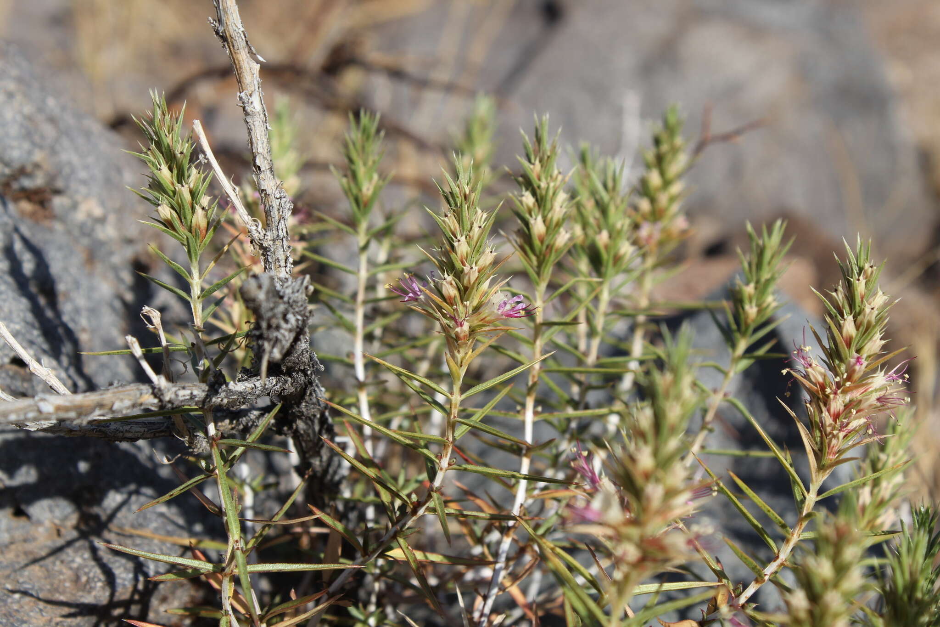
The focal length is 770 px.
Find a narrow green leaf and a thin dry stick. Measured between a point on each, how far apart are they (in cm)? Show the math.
Narrow green leaf: pixel (167, 558), depth ≈ 15.2 cm
Thin dry stick: pixel (230, 192), depth ≈ 14.4 cm
Gap across the image ≈ 7.3 cm
Depth gap = 15.2 − 14.4 = 0.8 cm
Total distance = √(gap across the image² + depth gap²) = √(7.3² + 0.8²) = 7.3 cm
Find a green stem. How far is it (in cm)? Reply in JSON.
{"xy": [360, 341], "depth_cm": 19.7}
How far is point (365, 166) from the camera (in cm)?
19.3
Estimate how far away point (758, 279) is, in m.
0.18
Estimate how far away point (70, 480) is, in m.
0.20
